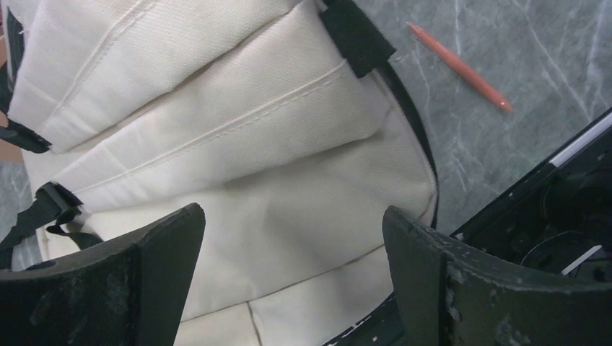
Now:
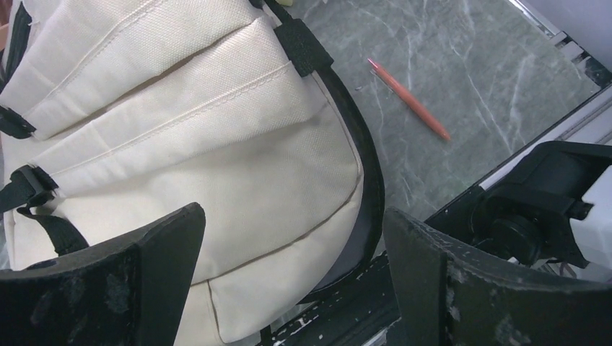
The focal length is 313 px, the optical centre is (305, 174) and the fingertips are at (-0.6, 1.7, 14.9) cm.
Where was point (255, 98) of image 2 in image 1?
[298, 113]
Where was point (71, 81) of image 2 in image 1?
[73, 97]
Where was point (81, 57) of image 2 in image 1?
[77, 72]
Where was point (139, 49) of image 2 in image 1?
[142, 60]
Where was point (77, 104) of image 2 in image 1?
[85, 122]
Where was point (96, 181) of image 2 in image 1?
[118, 201]
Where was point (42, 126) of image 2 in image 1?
[57, 141]
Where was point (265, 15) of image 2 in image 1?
out of view
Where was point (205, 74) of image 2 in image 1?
[229, 86]
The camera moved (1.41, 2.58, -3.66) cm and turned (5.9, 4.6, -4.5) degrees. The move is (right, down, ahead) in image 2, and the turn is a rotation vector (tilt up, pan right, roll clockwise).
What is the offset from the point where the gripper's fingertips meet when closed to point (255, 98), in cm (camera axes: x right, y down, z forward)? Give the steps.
Match in image 1: (298, 113)
Lens distortion: small
Corrected for the turn = (298, 113) rotated by (-5.9, -4.6, 4.5) degrees = (277, 144)
Shift in y = 144 - 98 = 46 px
Pixels from centre = 144 - 174 = -30 px
Depth = (focal length · move down - pixels from centre · move ahead) / shift = (313 · 2.58 - (-30) · (-3.66)) / 46 = (807.54 - 109.8) / 46 = 697.74 / 46 = 15.2 cm
Right of the camera = (x - centre x) · depth / focal length = (255 - 305) · 15.2 / 313 = -2.4 cm
Down from the camera = (y - centre y) · depth / focal length = (98 - 174) · 15.2 / 313 = -3.7 cm
Offset = (right, down, depth) - fingertips = (-2.4, -3.7, 15.2) - (-0.6, 1.7, 14.9) = (-1.8, -5.4, 0.3) cm
Would the fingertips close on that exact spot? no
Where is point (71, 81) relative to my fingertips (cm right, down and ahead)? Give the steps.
Match in image 1: (73, 97)
Lens distortion: small
Corrected for the turn = (73, 97) rotated by (-5.9, -4.6, 4.5) degrees = (44, 107)
Shift in x = 44 - 71 = -27 px
Pixels from centre = 44 - 305 = -261 px
Depth = (focal length · move right - pixels from centre · move ahead) / shift = (313 · 1.41 - (-261) · (-3.66)) / (-27) = (441.33 - 955.26) / (-27) = -513.93 / (-27) = 19.0 cm
Right of the camera ≈ -14.4 cm
Down from the camera ≈ -5.8 cm
Offset = (right, down, depth) - fingertips = (-14.4, -5.8, 19.0) - (-0.6, 1.7, 14.9) = (-13.8, -7.5, 4.1) cm
Would the fingertips close on that exact spot? no
